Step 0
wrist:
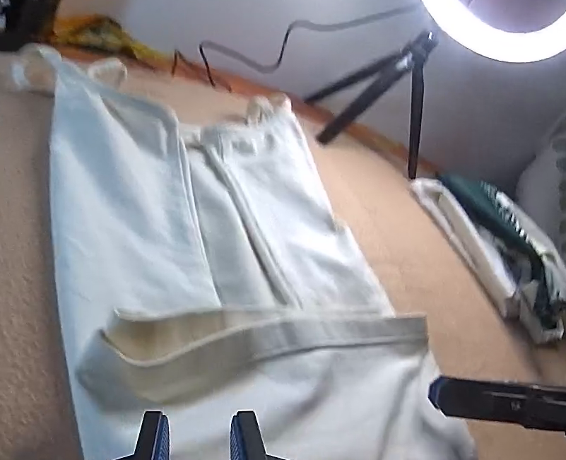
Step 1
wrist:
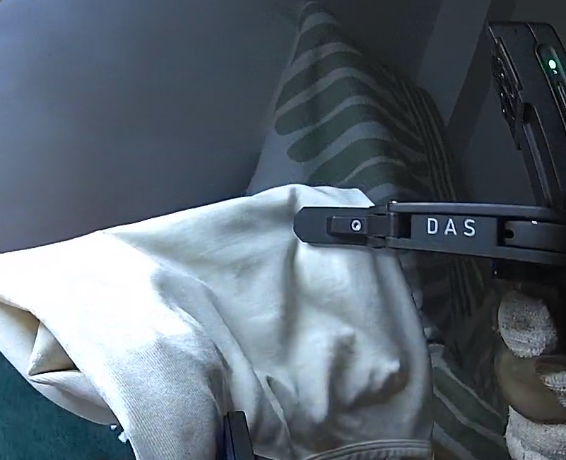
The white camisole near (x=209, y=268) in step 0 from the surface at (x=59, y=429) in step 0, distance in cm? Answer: Best guess: 11.8 cm.
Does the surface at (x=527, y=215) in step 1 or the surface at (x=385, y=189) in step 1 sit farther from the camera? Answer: The surface at (x=385, y=189) in step 1 is further.
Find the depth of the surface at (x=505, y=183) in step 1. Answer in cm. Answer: Roughly 119.4 cm from the viewpoint.
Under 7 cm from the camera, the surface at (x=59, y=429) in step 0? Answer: No.
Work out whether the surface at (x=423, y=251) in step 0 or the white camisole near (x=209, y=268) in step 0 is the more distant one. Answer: The farther one is the surface at (x=423, y=251) in step 0.
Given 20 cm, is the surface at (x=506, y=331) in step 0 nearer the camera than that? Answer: No.
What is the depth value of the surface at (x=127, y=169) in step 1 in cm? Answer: Around 50.2 cm.
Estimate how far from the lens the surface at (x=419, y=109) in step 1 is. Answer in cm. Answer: The depth is 92.8 cm.
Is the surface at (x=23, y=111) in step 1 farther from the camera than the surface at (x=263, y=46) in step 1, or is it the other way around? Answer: Looks like the surface at (x=263, y=46) in step 1.
